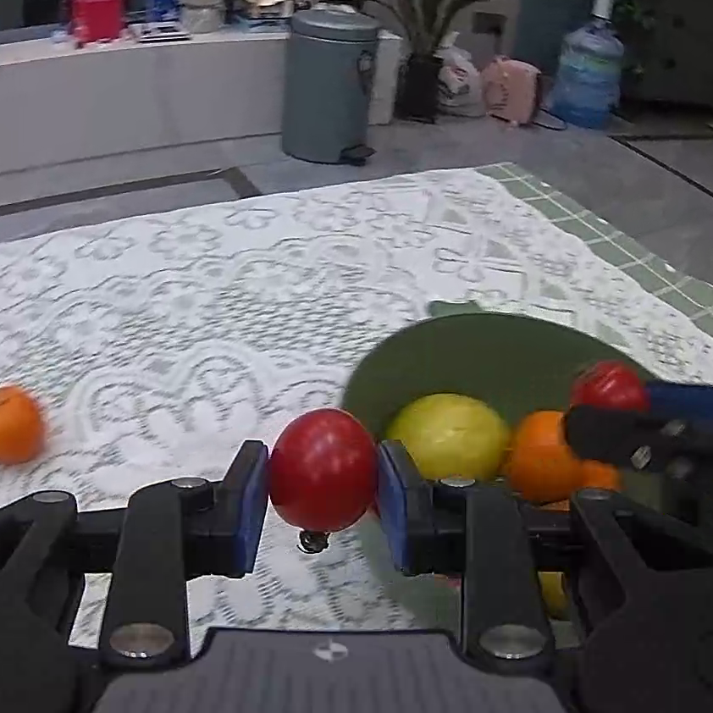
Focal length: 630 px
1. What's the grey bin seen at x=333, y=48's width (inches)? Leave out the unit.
9.4
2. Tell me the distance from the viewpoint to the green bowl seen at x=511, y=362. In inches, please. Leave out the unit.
14.0
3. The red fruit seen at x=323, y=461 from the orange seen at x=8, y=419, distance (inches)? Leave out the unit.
9.5
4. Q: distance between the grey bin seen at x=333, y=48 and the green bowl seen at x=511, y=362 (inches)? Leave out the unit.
54.9
